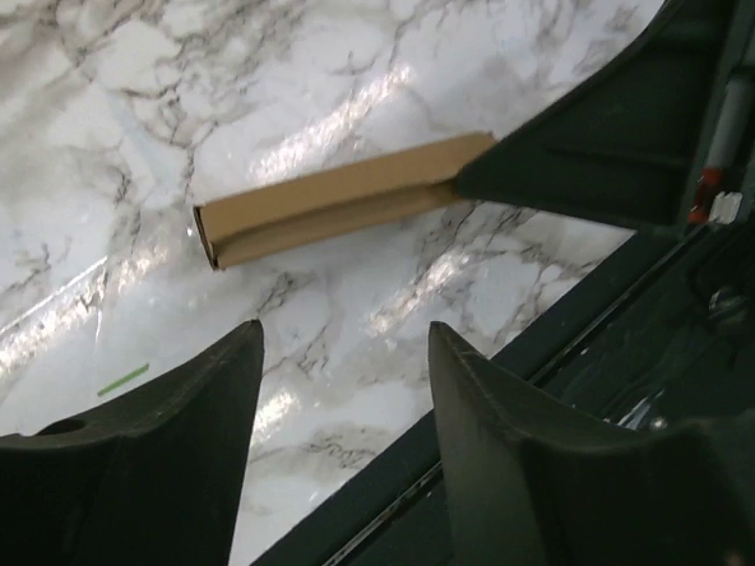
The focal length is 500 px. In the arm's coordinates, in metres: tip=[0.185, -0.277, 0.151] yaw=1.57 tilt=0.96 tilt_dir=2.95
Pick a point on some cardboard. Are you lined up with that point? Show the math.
Cardboard: pixel (264, 221)
Going straight down, the gripper lands at: (289, 319)
Offset right in the image: about -0.021 m
Offset up in the image: about 0.039 m
Image right, in the arm's axes = (cos(yaw), sin(yaw)) = (cos(1.57), sin(1.57)) = (0.001, 1.000)
Image up, in the arm's axes = (-sin(yaw), cos(yaw)) = (-1.000, 0.001)
Move = offset right * image right + offset up * image up = -0.021 * (0.001, 1.000) + 0.039 * (-1.000, 0.001) = (-0.039, -0.021) m
Target = tip + move = (0.185, -0.277) + (-0.039, -0.021) = (0.146, -0.298) m
Length of the move = sqrt((-0.039)^2 + (-0.021)^2) = 0.044 m
Lined up (within 0.02 m)? 0.044 >= 0.02, so no
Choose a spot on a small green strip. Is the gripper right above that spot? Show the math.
Small green strip: pixel (134, 374)
Going straight down, the gripper lands at: (289, 319)
Offset right in the image: about -0.080 m
Offset up in the image: about -0.028 m
Image right, in the arm's axes = (cos(yaw), sin(yaw)) = (cos(1.57), sin(1.57)) = (0.001, 1.000)
Image up, in the arm's axes = (-sin(yaw), cos(yaw)) = (-1.000, 0.001)
Move = offset right * image right + offset up * image up = -0.080 * (0.001, 1.000) + (-0.028) * (-1.000, 0.001) = (0.028, -0.080) m
Target = tip + move = (0.185, -0.277) + (0.028, -0.080) = (0.213, -0.357) m
Length of the move = sqrt(0.028^2 + (-0.080)^2) = 0.085 m
Lined up (within 0.02 m)? 0.085 >= 0.02, so no
